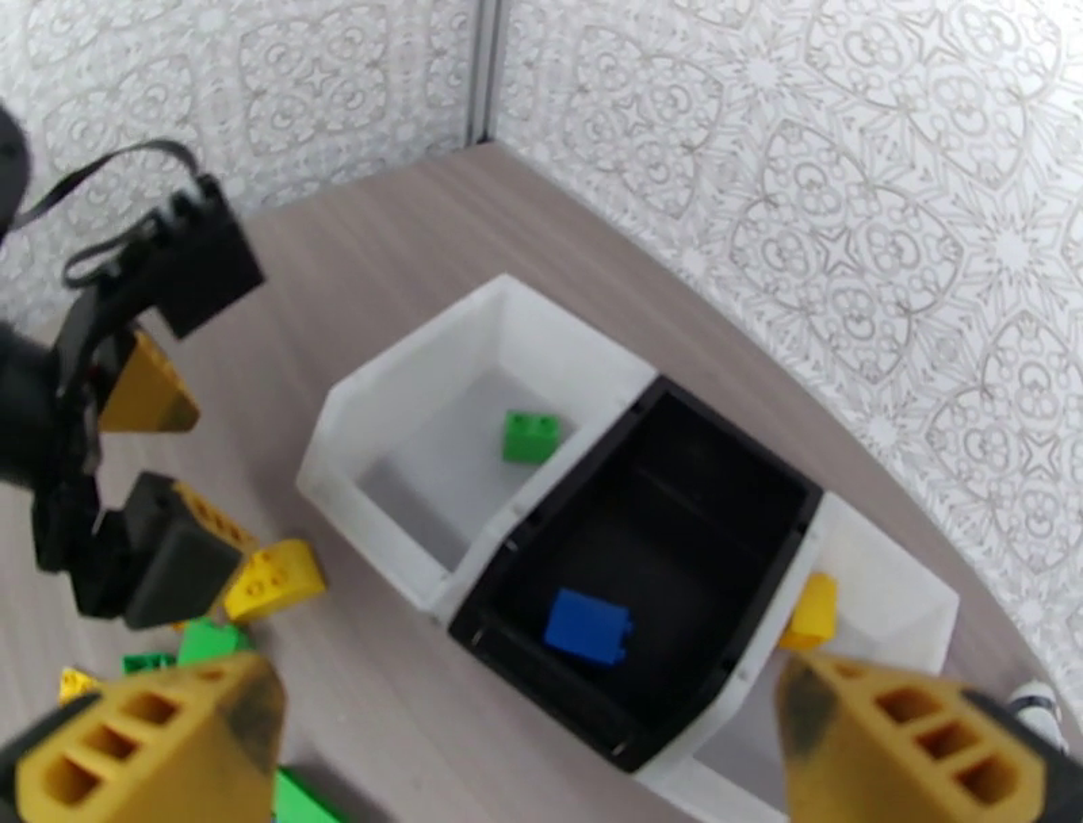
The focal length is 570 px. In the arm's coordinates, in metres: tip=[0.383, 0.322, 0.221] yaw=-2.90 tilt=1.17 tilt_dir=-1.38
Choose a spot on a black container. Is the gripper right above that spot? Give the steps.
Black container: pixel (678, 521)
Spot straight below the gripper: (494, 769)
Gap right in the image ≈ 0.112 m
Gap up in the image ≈ 0.155 m
Image right, in the arm's axes = (cos(yaw), sin(yaw)) = (cos(-2.90), sin(-2.90)) = (-0.971, -0.239)
Image up, in the arm's axes = (-sin(yaw), cos(yaw)) = (0.239, -0.971)
Move = gap right × image right + gap up × image up = 0.112 × (-0.971, -0.239) + 0.155 × (0.239, -0.971) = (-0.072, -0.177) m
Goal = tip + move = (0.383, 0.322) + (-0.072, -0.177) = (0.311, 0.145) m
Length of the move = √((-0.072)² + (-0.177)²) = 0.191 m
Lined up (within 0.02 m)? 0.191 ≥ 0.02, so no
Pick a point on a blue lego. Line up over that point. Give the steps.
Blue lego: pixel (588, 627)
Spot straight below the gripper: (494, 769)
Gap right in the image ≈ 0.044 m
Gap up in the image ≈ 0.073 m
Image right, in the arm's axes = (cos(yaw), sin(yaw)) = (cos(-2.90), sin(-2.90)) = (-0.971, -0.239)
Image up, in the arm's axes = (-sin(yaw), cos(yaw)) = (0.239, -0.971)
Move = gap right × image right + gap up × image up = 0.044 × (-0.971, -0.239) + 0.073 × (0.239, -0.971) = (-0.025, -0.081) m
Goal = tip + move = (0.383, 0.322) + (-0.025, -0.081) = (0.358, 0.241) m
Length of the move = √((-0.025)² + (-0.081)²) = 0.085 m
Lined up before the move (within 0.02 m)? 0.085 ≥ 0.02, so no
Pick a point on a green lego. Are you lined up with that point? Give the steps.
Green lego: pixel (532, 435)
Spot straight below the gripper: (494, 769)
Gap right in the image ≈ 0.015 m
Gap up in the image ≈ 0.194 m
Image right, in the arm's axes = (cos(yaw), sin(yaw)) = (cos(-2.90), sin(-2.90)) = (-0.971, -0.239)
Image up, in the arm's axes = (-sin(yaw), cos(yaw)) = (0.239, -0.971)
Move = gap right × image right + gap up × image up = 0.015 × (-0.971, -0.239) + 0.194 × (0.239, -0.971) = (0.032, -0.192) m
Goal = tip + move = (0.383, 0.322) + (0.032, -0.192) = (0.415, 0.130) m
Length of the move = √(0.032² + (-0.192)²) = 0.195 m
Lined up (within 0.02 m)? 0.195 ≥ 0.02, so no
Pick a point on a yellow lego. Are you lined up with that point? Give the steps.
Yellow lego: pixel (279, 575)
Spot straight below the gripper: (494, 769)
Gap right in the image ≈ -0.123 m
Gap up in the image ≈ 0.090 m
Image right, in the arm's axes = (cos(yaw), sin(yaw)) = (cos(-2.90), sin(-2.90)) = (-0.971, -0.239)
Image up, in the arm's axes = (-sin(yaw), cos(yaw)) = (0.239, -0.971)
Move = gap right × image right + gap up × image up = -0.123 × (-0.971, -0.239) + 0.090 × (0.239, -0.971) = (0.141, -0.058) m
Goal = tip + move = (0.383, 0.322) + (0.141, -0.058) = (0.524, 0.264) m
Length of the move = √(0.141² + (-0.058)²) = 0.152 m
Lined up (within 0.02 m)? 0.152 ≥ 0.02, so no
